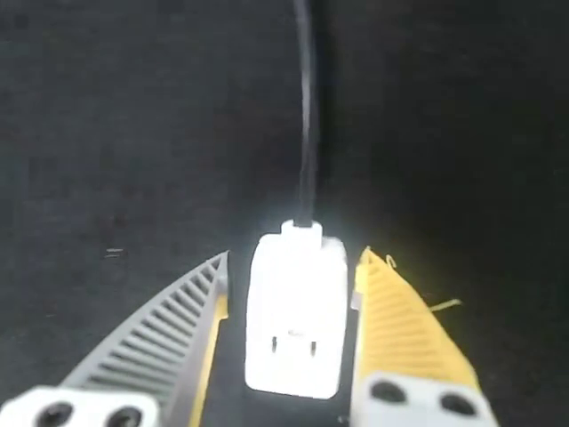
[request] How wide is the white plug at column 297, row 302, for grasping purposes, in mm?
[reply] Roughly 28 millimetres.
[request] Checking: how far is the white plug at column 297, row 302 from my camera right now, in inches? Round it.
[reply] Roughly 4 inches.
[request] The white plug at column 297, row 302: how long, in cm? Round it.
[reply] Roughly 5 centimetres.
